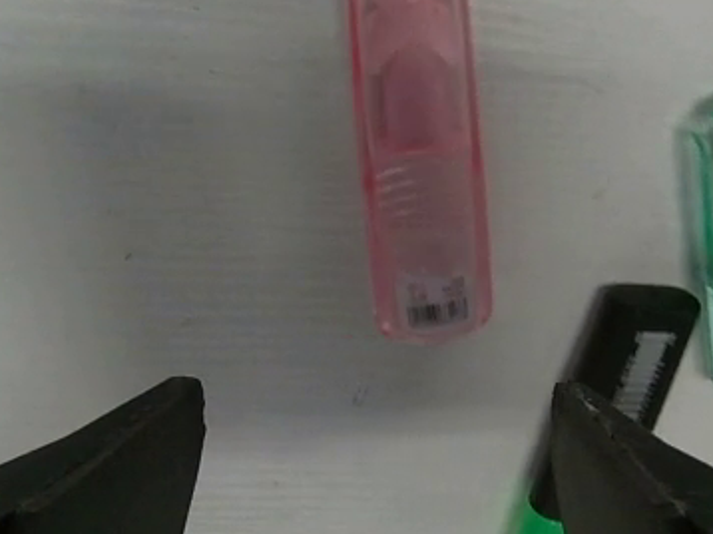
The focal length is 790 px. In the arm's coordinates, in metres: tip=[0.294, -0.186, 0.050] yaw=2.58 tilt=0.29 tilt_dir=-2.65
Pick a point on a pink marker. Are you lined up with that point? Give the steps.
Pink marker: at (419, 144)
Going straight down, the gripper lands at: (353, 281)
Error right in the image ≈ 0.013 m
Error up in the image ≈ 0.040 m
Image right, in the arm's axes = (cos(yaw), sin(yaw)) = (cos(2.58), sin(2.58)) = (-0.846, 0.533)
Image up, in the arm's axes = (-sin(yaw), cos(yaw)) = (-0.533, -0.846)
Move = error right · image right + error up · image up = 0.013 · (-0.846, 0.533) + 0.040 · (-0.533, -0.846) = (-0.032, -0.027) m
New position = tip + move = (0.294, -0.186) + (-0.032, -0.027) = (0.262, -0.213) m
Length of the move = √((-0.032)² + (-0.027)²) = 0.042 m
Lined up (within 0.02 m)? 0.042 ≥ 0.02, so no
